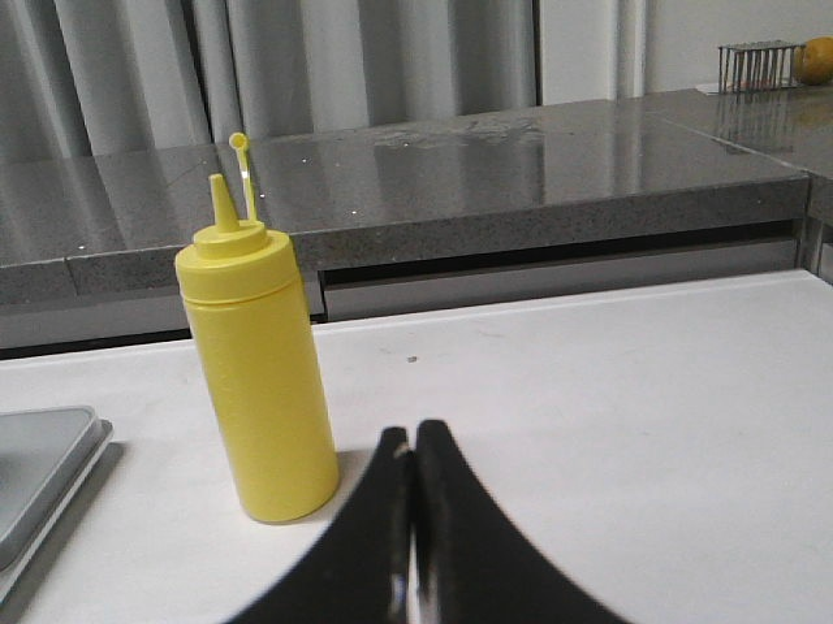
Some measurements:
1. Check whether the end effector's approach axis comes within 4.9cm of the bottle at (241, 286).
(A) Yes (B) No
B
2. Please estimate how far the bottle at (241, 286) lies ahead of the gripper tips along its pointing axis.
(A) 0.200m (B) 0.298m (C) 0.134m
A
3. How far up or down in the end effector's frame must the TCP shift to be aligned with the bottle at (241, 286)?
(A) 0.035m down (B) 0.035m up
A
